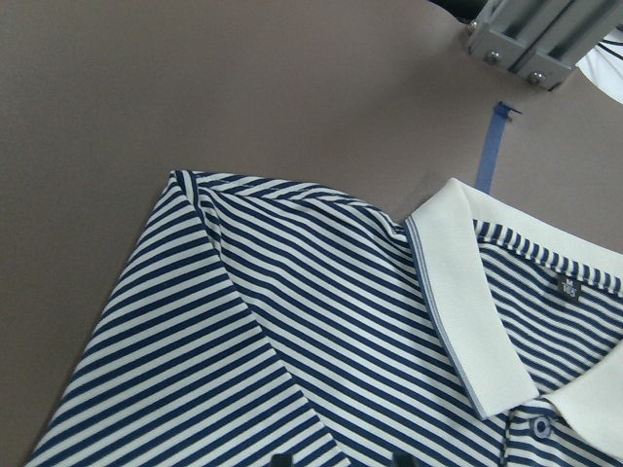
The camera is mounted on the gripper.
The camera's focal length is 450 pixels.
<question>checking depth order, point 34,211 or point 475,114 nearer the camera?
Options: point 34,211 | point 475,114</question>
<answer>point 34,211</answer>
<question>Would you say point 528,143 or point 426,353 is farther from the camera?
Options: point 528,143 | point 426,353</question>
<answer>point 528,143</answer>
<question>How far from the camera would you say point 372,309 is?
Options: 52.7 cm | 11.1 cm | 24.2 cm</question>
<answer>24.2 cm</answer>
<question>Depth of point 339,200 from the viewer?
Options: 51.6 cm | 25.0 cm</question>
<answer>25.0 cm</answer>
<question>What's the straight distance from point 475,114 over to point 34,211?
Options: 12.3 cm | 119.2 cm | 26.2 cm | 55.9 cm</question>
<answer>26.2 cm</answer>
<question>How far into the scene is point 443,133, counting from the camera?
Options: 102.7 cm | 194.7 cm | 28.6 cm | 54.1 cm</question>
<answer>28.6 cm</answer>
